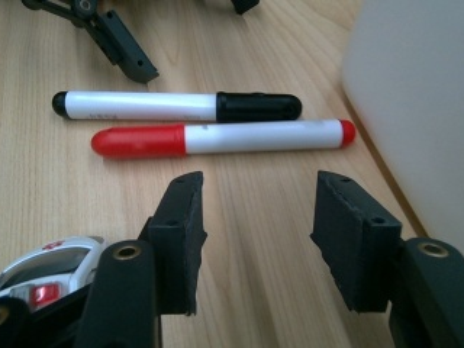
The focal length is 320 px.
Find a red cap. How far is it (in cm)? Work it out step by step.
Position in the image: (119, 142)
Endpoints: (91, 144), (183, 140)
Apparent span = √((183 - 91)² + (144 - 140)²) = 92 px
True span ≈ 4.6 cm
Distance = focal length × true span / apparent span = 320 × 4.6 / 92 = 16.0 cm
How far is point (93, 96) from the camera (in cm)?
17.1
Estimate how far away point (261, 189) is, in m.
0.162
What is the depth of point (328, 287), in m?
0.139
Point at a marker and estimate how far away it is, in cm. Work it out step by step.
Position in the image: (164, 141)
Endpoints: (92, 144), (354, 130)
Apparent span = √((354 - 92)² + (144 - 130)²) = 262 px
True span ≈ 13.7 cm
Distance = focal length × true span / apparent span = 320 × 13.7 / 262 = 16.7 cm
